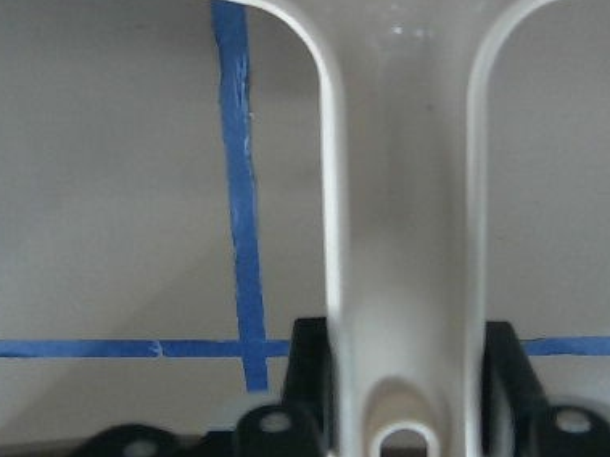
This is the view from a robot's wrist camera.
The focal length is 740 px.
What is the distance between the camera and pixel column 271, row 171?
Pixel column 271, row 171 sits about 25.7 centimeters away.
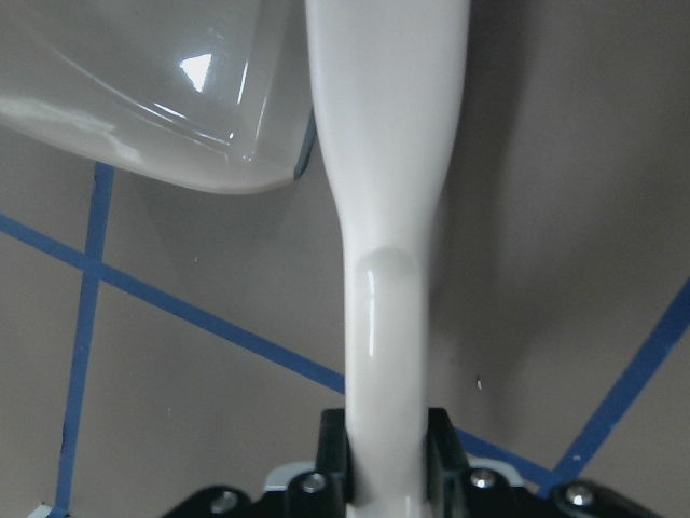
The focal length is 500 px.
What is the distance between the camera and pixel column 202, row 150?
Pixel column 202, row 150 sits about 21.0 centimeters away.
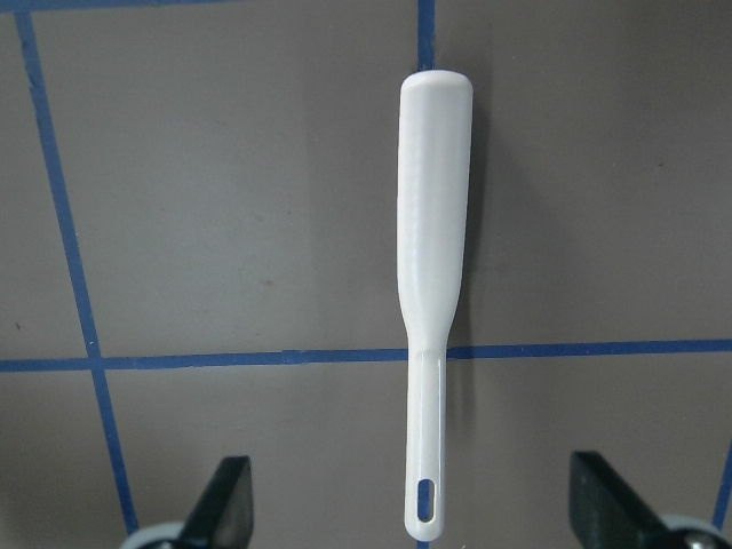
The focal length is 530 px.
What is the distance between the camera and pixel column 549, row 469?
Pixel column 549, row 469 sits about 41.6 centimeters away.
